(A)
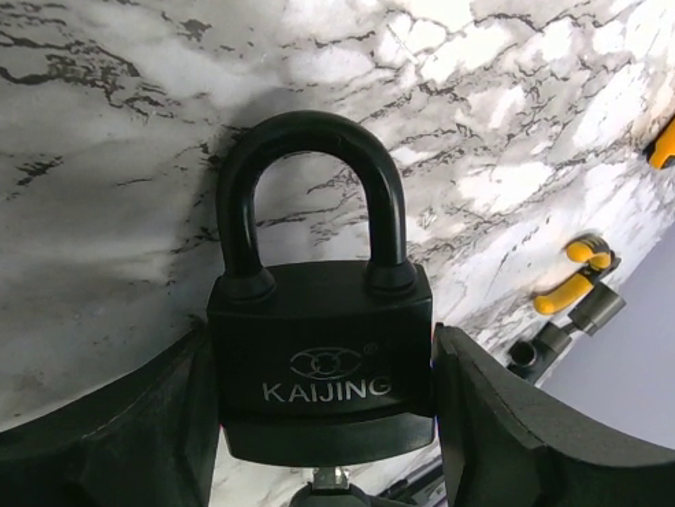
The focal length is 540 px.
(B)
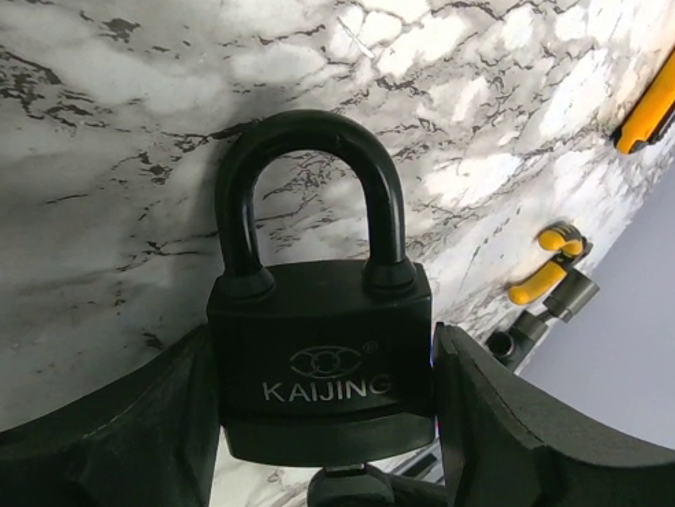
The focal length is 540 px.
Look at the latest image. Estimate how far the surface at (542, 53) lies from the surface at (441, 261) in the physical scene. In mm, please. approx. 96 mm
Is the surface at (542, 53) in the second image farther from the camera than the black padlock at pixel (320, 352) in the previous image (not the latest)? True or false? true
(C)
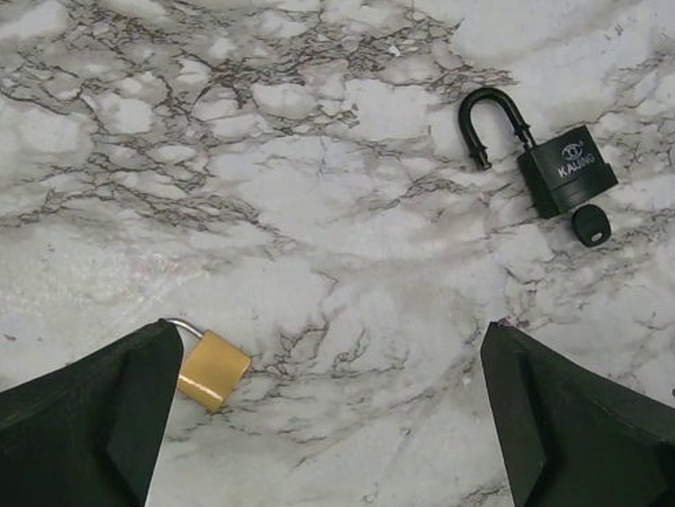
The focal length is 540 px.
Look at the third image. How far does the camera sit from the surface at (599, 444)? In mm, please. approx. 82 mm
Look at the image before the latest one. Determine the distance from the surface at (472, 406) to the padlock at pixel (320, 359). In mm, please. approx. 41 mm
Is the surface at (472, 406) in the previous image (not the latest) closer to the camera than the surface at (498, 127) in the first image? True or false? true
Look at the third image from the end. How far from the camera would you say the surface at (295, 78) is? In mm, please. approx. 116 mm
